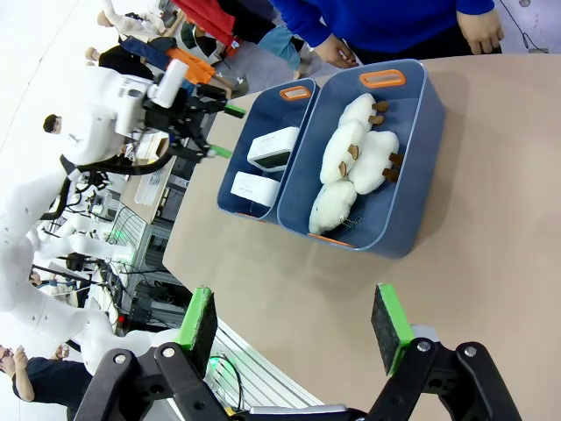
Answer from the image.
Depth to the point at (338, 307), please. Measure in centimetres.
Approx. 47.1 centimetres
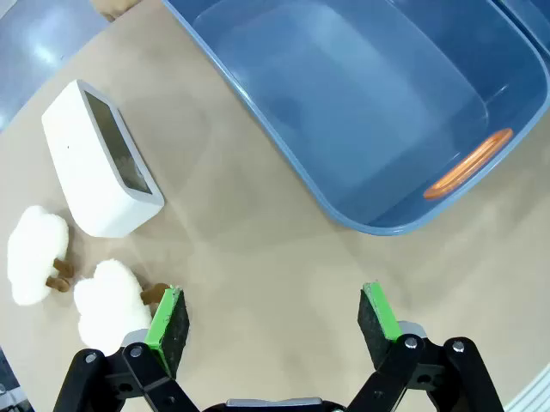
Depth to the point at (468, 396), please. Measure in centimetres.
Approx. 6.7 centimetres
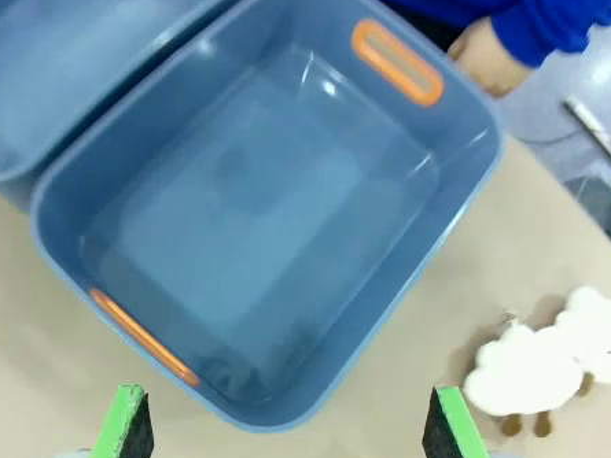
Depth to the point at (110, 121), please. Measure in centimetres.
Approx. 27.4 centimetres
